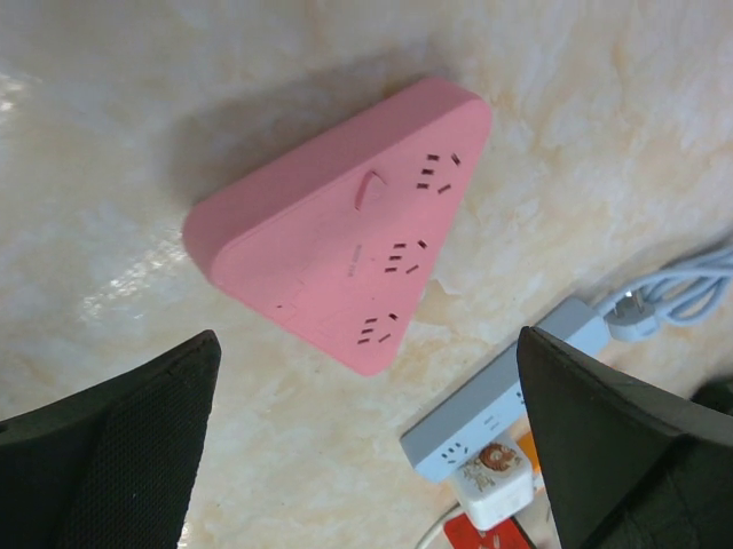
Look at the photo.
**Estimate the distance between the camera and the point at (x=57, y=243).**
7.7 inches

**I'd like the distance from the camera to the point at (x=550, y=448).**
4.8 inches

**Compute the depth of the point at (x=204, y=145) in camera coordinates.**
7.8 inches

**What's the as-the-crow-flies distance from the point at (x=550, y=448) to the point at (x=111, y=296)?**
7.4 inches

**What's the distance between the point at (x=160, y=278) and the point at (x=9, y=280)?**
2.2 inches

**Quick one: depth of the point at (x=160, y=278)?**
8.7 inches

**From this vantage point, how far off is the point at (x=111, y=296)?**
8.5 inches

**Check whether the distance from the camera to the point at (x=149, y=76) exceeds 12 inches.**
no

